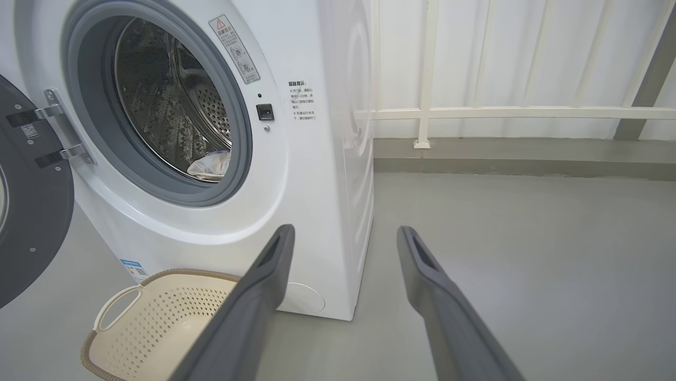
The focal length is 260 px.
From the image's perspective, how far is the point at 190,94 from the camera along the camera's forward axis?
26.56 inches

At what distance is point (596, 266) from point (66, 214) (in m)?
1.12

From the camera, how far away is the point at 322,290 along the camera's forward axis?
0.48 m

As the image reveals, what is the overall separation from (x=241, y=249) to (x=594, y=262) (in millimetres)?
817

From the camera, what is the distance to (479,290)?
581 mm

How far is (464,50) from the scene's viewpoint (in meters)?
0.94

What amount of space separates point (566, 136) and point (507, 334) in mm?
1014

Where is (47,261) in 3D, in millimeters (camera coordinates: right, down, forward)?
(-504, 127, 426)

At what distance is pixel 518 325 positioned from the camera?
1.641 feet

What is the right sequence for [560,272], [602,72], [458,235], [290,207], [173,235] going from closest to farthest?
[290,207] < [173,235] < [560,272] < [458,235] < [602,72]

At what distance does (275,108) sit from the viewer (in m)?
0.34

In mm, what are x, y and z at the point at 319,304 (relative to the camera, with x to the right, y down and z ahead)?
(-35, 225, 504)

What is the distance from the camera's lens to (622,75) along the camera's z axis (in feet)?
2.88

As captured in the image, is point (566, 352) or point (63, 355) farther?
point (63, 355)

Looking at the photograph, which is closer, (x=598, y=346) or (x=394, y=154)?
(x=598, y=346)

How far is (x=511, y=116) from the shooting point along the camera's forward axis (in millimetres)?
1002

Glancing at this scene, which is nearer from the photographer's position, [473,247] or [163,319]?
[163,319]

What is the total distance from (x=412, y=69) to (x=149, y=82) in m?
0.83

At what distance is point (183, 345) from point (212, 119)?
1.802 feet

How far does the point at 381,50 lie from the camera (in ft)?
3.12

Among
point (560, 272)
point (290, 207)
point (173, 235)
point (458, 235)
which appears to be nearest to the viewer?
point (290, 207)

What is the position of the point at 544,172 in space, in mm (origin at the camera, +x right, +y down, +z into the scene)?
(826, -64, 1015)

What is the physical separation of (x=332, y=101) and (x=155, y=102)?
1.598 feet
